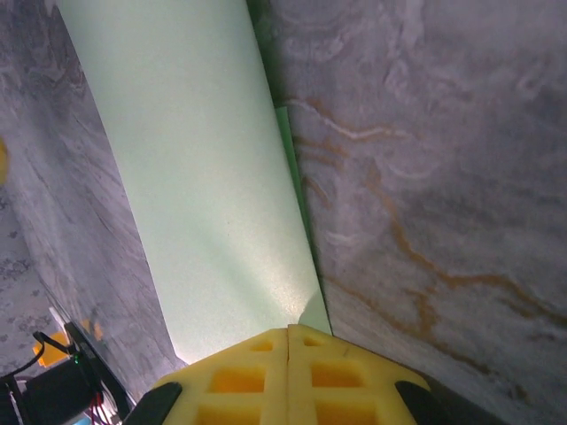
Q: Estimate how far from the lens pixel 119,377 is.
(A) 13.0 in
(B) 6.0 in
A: (A) 13.0 in
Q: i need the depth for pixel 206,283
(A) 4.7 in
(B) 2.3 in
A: (A) 4.7 in
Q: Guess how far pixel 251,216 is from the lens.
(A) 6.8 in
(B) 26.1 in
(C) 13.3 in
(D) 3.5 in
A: (D) 3.5 in
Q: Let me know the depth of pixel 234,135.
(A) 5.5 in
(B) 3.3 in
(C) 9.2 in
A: (B) 3.3 in
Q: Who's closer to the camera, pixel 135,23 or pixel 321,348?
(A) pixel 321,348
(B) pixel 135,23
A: (A) pixel 321,348
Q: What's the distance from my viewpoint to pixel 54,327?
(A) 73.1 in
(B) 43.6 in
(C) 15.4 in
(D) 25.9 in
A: (D) 25.9 in
